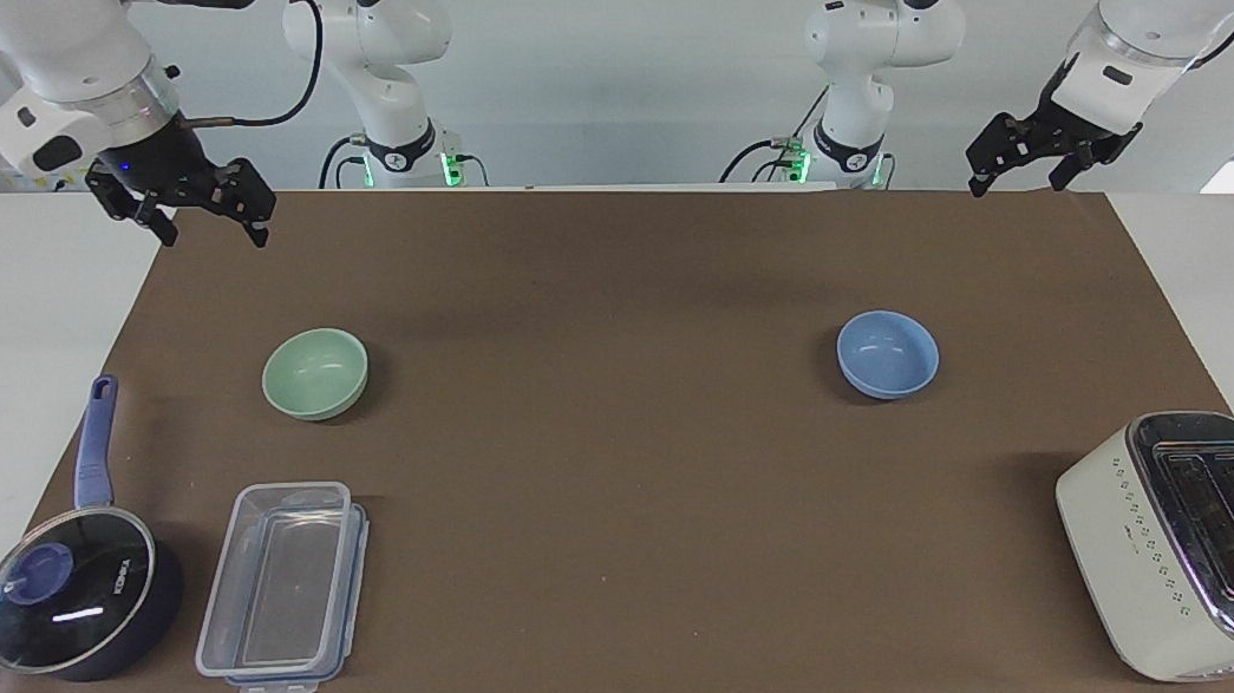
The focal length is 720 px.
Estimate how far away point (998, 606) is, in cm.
85.6
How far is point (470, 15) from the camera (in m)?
1.639
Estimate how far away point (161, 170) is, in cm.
60.6
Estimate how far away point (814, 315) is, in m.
1.104
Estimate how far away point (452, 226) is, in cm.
119.9
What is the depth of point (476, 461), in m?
0.951
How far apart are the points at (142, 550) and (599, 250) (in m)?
0.716
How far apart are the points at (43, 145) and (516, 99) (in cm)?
138.2
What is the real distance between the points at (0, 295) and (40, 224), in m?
0.147
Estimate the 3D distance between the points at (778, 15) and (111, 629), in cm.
164.3
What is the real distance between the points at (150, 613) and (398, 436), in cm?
32.5
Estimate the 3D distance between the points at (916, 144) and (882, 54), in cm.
95.1
